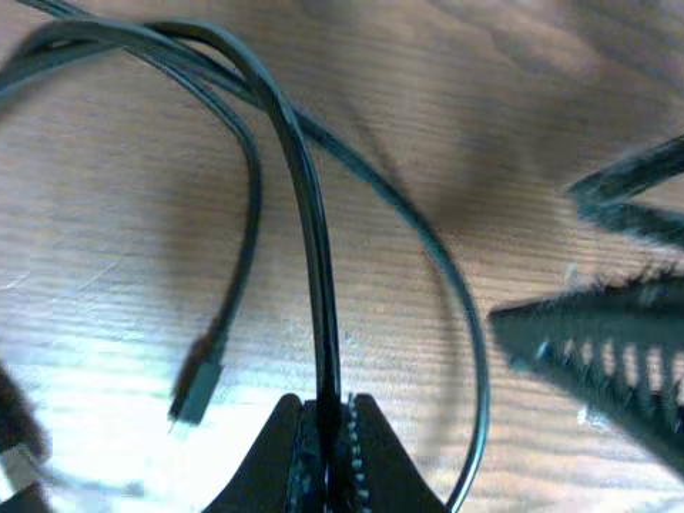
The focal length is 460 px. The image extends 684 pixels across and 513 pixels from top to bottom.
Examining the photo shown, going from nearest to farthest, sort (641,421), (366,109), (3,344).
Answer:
1. (641,421)
2. (3,344)
3. (366,109)

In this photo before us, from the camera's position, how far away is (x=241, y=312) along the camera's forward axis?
0.163m

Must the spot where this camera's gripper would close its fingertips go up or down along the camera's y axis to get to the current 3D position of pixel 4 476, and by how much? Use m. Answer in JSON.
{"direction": "down", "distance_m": 0.034}

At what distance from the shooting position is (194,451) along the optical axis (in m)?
0.159

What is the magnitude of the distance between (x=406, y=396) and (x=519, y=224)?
8.4 centimetres

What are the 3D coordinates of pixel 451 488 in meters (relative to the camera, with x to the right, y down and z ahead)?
(0.044, 0.093, 0.185)

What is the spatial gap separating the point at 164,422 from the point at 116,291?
1.88 inches

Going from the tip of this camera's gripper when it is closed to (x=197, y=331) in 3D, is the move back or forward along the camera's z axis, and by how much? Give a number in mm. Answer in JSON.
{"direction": "forward", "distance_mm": 64}

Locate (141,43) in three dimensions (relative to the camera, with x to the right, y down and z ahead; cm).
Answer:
(-6.6, -7.0, 14.9)

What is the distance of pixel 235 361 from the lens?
6.39 inches

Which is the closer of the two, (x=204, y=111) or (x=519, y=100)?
(x=204, y=111)

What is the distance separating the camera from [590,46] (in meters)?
0.202

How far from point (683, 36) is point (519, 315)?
193 millimetres

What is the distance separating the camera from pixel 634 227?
0.538 ft

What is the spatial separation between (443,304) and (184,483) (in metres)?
0.115

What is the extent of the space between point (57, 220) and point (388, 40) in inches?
5.27

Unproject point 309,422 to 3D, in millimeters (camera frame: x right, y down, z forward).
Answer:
(-6, 31, 87)

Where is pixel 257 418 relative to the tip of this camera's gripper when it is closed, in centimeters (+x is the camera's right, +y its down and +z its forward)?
(-2.7, 2.4, 6.9)

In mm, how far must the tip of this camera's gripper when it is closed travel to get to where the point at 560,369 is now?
62

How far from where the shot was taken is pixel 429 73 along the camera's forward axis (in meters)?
0.181

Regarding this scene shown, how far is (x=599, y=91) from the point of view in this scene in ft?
0.666

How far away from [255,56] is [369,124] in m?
0.048

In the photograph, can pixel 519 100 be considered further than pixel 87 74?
Yes

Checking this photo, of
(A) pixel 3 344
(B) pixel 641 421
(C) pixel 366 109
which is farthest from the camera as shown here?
(C) pixel 366 109

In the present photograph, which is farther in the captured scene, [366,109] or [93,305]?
[366,109]

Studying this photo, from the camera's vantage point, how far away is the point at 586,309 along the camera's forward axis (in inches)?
3.83

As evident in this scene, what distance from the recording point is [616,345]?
94 mm
